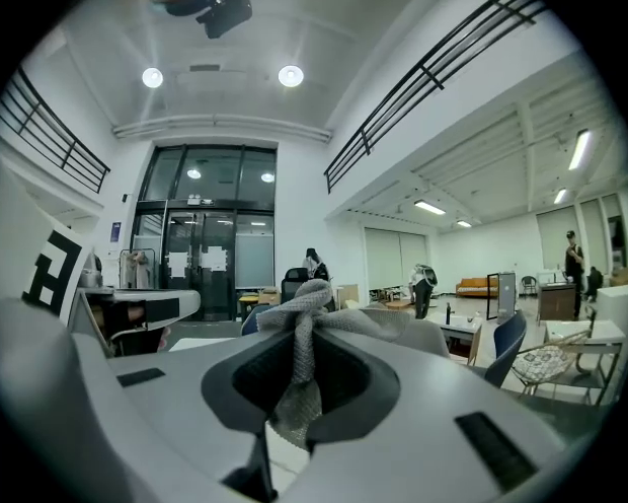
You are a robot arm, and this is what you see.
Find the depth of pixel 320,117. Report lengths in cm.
324.5
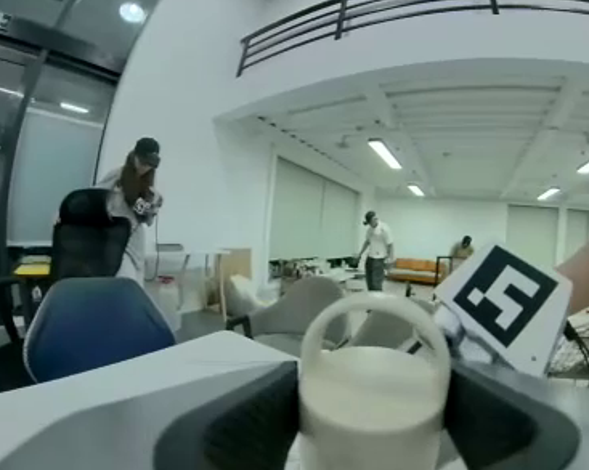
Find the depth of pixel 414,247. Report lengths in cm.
552.4
